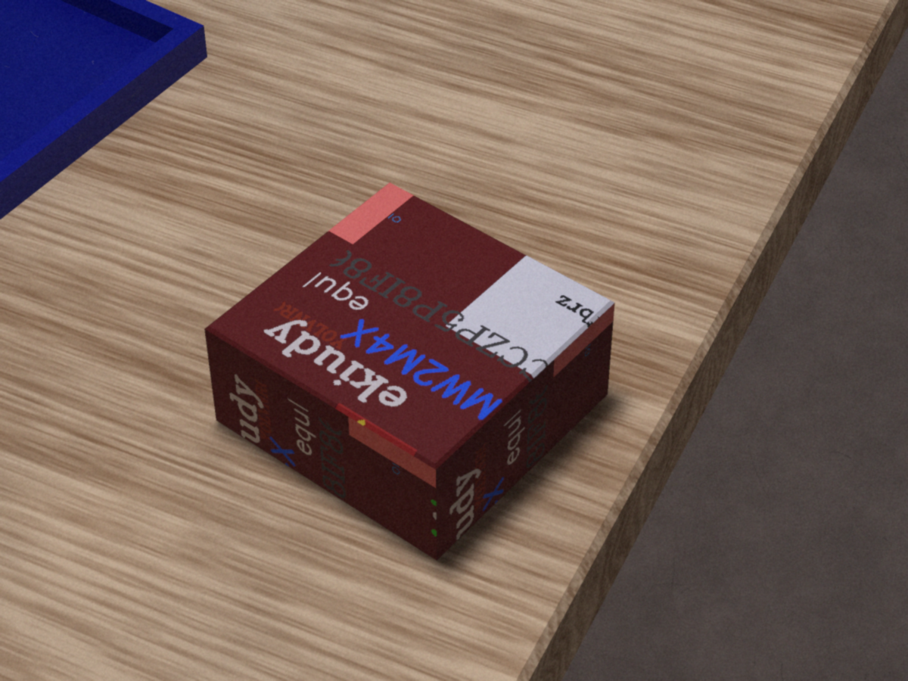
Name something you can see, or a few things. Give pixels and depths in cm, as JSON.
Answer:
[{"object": "box", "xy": [411, 365], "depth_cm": 44.5}]

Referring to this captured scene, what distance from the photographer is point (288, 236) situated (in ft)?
1.721

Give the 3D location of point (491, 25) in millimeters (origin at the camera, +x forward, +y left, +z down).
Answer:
(591, -11, -94)

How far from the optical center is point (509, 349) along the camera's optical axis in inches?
17.66

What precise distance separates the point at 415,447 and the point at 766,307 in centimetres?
120.4

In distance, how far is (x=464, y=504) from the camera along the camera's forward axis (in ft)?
1.458

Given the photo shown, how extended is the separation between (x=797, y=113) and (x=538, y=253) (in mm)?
95

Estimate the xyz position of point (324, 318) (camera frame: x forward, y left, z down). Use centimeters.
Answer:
(45.6, 3.0, -0.5)

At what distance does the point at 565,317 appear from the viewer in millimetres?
456

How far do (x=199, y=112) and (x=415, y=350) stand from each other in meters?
0.146

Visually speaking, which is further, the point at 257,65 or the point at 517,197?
the point at 257,65

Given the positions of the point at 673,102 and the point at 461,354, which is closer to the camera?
the point at 461,354

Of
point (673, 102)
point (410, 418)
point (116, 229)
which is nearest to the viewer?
point (410, 418)

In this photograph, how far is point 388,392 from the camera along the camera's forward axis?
43.9 centimetres

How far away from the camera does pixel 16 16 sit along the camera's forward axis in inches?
23.19

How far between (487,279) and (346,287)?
3.3 centimetres

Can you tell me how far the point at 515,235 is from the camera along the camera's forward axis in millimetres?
525

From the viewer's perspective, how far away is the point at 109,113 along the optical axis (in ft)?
1.807
